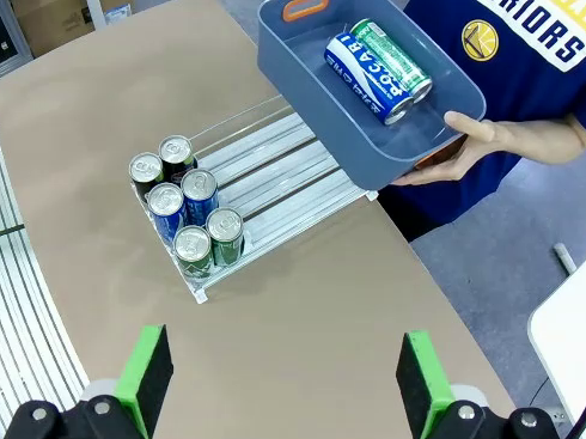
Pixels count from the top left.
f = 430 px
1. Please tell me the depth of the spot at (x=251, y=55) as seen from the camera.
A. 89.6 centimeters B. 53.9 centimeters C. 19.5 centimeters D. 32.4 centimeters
A
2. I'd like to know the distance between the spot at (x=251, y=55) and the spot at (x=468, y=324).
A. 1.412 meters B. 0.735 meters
A
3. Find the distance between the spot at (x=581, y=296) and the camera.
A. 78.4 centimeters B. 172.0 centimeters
A
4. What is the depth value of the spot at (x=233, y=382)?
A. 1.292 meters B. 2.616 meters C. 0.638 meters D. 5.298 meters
C
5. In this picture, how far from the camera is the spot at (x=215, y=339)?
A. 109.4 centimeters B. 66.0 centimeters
B
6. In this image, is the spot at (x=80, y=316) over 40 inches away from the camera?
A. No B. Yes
A
